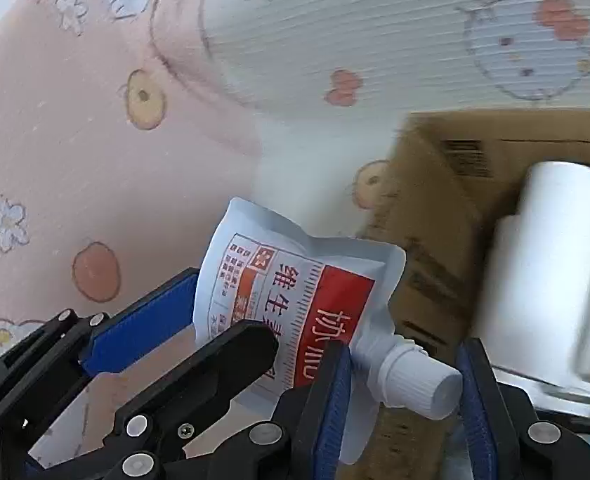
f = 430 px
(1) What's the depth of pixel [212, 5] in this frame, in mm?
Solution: 389 mm
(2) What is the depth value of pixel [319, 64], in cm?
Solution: 41.8 cm
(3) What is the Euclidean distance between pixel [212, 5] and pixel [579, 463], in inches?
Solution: 17.8 in
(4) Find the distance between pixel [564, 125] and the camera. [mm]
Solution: 156 mm
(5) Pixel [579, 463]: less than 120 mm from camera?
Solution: yep
